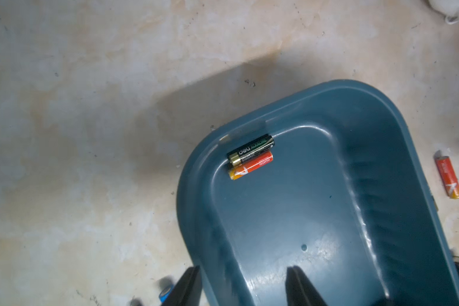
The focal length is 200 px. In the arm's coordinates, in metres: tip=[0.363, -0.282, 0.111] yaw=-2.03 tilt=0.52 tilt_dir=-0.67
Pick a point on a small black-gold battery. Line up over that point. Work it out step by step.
Small black-gold battery: at (262, 143)
Spot straight below the gripper: (238, 225)
Offset right in the picture ≈ 0.021 m
Offset up in the picture ≈ 0.072 m
Picture right, in the arm's axes = (cos(yaw), sin(yaw)) = (cos(-2.03), sin(-2.03)) = (-0.443, -0.896)
Picture up, in the arm's axes = (-sin(yaw), cos(yaw)) = (0.896, -0.443)
Move = offset right × picture right + offset up × picture up = 0.021 × (-0.443, -0.896) + 0.072 × (0.896, -0.443) = (0.055, -0.051) m
Goal = tip + move = (0.363, -0.282) + (0.055, -0.051) = (0.418, -0.333) m
Distance to move = √(0.055² + (-0.051)²) = 0.075 m
Lined up already (within 0.02 m)? 0.075 ≥ 0.02, so no
